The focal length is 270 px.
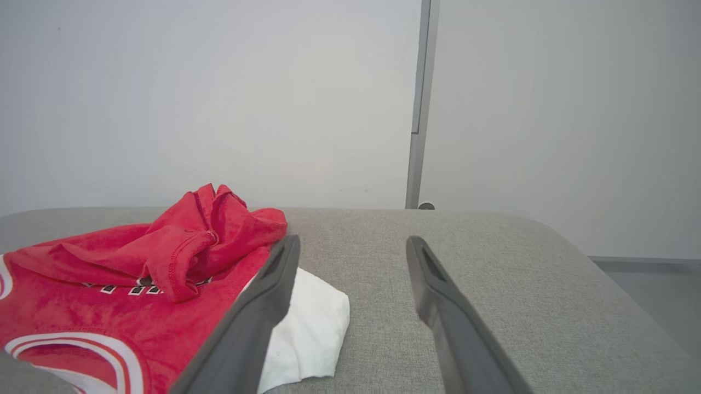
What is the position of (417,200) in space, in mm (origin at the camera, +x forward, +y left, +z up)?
(722, -181, -12)

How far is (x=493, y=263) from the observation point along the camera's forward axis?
33.2 cm

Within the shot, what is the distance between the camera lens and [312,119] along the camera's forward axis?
0.605 metres

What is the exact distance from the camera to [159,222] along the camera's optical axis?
1.161 ft

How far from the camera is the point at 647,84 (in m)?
0.564

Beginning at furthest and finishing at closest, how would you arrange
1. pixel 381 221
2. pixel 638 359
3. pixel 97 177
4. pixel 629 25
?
pixel 97 177 > pixel 629 25 > pixel 381 221 > pixel 638 359

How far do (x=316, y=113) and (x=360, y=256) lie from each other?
0.380m

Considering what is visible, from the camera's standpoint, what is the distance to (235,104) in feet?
1.941

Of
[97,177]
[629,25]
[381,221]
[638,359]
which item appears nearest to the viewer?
[638,359]

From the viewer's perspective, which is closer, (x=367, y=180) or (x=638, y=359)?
(x=638, y=359)

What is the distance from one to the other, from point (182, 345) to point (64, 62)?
2.370 feet

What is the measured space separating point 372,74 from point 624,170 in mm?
678

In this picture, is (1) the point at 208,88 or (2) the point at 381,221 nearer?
(2) the point at 381,221

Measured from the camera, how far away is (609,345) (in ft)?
0.762

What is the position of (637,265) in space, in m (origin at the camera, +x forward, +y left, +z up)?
(0.771, -0.869, -0.208)

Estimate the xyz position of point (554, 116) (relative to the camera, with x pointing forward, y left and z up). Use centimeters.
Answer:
(60.7, -47.2, 18.4)

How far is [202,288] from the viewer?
10.38 inches

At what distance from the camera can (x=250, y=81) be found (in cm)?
57.2

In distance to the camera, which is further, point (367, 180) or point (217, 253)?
point (367, 180)

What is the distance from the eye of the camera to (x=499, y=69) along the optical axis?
1.882 ft

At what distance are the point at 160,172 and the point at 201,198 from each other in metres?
0.386

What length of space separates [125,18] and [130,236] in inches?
19.31

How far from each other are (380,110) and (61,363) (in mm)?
594
